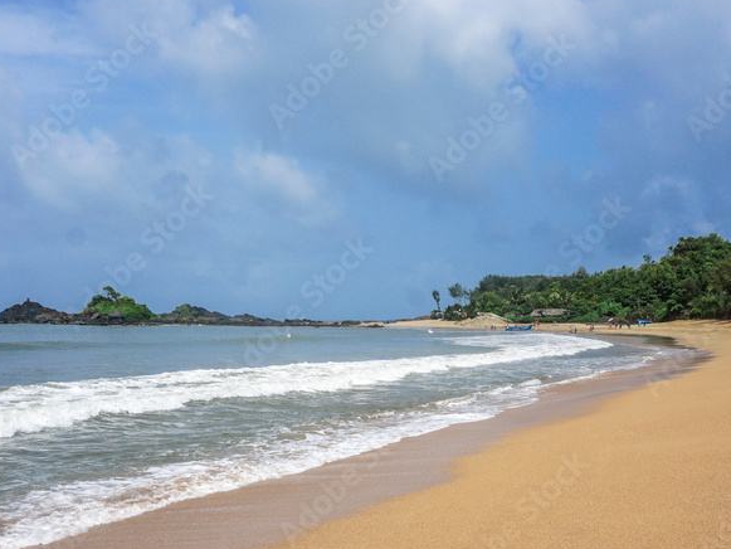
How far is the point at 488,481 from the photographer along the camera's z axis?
6.20 metres

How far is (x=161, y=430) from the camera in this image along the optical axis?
10474 millimetres

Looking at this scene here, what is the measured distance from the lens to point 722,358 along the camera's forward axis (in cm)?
2195

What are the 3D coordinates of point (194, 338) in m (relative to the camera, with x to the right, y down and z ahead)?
(-16.51, 6.48, 56.12)

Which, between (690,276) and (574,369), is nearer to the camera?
(574,369)

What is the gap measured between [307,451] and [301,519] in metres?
3.21

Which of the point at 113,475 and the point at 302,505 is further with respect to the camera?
the point at 113,475

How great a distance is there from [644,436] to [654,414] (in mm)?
2138

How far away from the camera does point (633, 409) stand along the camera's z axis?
10.4 m

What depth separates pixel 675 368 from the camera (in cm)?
1957

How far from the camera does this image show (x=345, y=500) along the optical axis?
19.5 ft

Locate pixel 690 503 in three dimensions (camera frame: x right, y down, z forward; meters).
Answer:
(2.84, 2.01, 4.52)

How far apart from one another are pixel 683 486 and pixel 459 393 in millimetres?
10139

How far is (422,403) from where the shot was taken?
43.5ft

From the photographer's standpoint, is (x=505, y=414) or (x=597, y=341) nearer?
(x=505, y=414)

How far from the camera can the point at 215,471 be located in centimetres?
746

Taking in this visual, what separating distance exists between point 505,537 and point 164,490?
421cm

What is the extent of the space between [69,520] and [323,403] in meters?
8.13

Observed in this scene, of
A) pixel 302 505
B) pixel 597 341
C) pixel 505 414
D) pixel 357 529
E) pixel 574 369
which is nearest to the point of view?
pixel 357 529

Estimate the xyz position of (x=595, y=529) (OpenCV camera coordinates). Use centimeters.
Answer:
(186, 206, 422)

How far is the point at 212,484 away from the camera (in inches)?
270

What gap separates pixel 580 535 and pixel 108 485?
220 inches

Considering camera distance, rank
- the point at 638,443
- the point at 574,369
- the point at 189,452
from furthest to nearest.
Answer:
the point at 574,369, the point at 189,452, the point at 638,443
